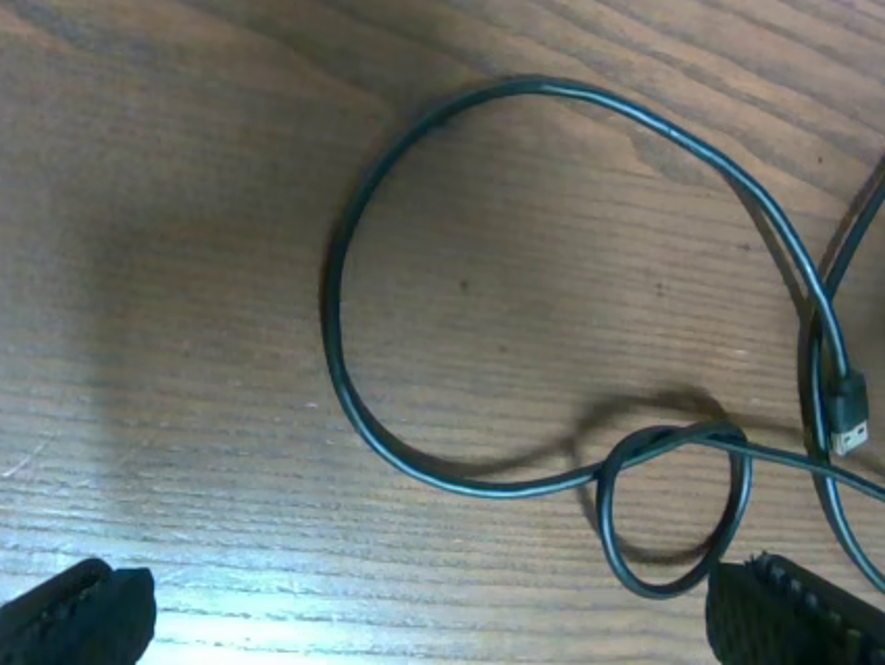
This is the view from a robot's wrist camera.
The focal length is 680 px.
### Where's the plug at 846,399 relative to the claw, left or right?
right

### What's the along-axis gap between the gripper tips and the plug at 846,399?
129 millimeters

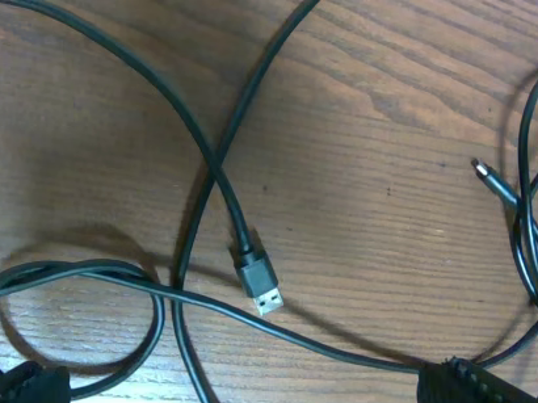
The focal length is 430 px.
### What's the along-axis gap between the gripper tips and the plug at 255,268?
93 millimeters

